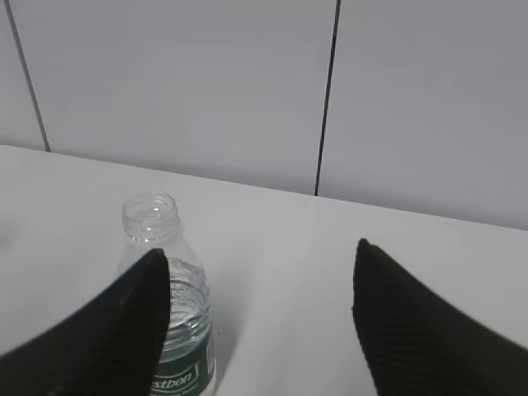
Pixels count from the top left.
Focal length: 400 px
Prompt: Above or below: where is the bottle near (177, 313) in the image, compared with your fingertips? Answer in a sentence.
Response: The bottle near (177, 313) appears below the fingertips in the image.

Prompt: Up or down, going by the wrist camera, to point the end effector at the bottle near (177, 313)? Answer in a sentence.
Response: To aim directly at the bottle near (177, 313), the end effector must shift, in its own camera frame, down.

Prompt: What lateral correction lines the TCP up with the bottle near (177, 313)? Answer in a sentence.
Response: The sideways correction needed to align the end effector with the bottle near (177, 313) is 5.0 centimetres to the left.

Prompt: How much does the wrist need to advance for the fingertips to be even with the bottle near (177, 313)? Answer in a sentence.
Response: Measured along the approach axis, the fingertips are short of the bottle near (177, 313) by 9.5 centimetres.

